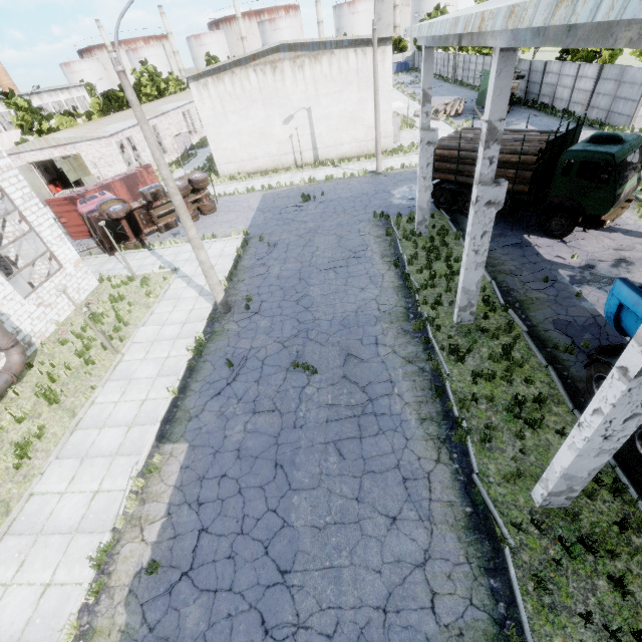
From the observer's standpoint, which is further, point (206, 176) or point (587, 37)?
point (206, 176)

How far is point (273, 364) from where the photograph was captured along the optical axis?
1141 cm

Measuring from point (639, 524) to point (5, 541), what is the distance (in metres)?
14.7

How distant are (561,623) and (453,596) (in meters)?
1.76

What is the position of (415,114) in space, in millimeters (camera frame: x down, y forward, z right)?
(-25045, 39000, 11517)

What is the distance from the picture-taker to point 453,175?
16750mm

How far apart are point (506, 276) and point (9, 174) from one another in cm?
2168

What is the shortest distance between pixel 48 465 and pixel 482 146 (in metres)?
14.9

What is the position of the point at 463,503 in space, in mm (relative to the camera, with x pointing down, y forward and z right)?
(4117, 7258, 3232)

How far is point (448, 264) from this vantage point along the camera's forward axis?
46.1ft

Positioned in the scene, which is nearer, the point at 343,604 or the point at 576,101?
the point at 343,604

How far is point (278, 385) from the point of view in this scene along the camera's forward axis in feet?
34.9

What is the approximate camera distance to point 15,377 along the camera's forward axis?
479 inches

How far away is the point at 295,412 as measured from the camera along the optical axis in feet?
32.0

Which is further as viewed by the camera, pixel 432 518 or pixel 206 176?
pixel 206 176

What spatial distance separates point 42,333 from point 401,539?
55.8 ft

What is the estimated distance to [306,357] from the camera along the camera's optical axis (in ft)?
37.4

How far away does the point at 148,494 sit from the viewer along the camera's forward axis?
8.53m

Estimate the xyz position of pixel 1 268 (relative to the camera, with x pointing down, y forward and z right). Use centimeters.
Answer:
(-286, 1742, -1734)

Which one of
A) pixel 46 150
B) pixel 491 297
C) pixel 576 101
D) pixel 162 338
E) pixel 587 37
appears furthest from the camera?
pixel 46 150

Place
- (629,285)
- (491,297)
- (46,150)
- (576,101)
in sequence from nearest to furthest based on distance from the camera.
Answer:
(629,285), (491,297), (576,101), (46,150)

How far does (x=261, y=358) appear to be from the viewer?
11.7m

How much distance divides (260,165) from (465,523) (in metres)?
31.3
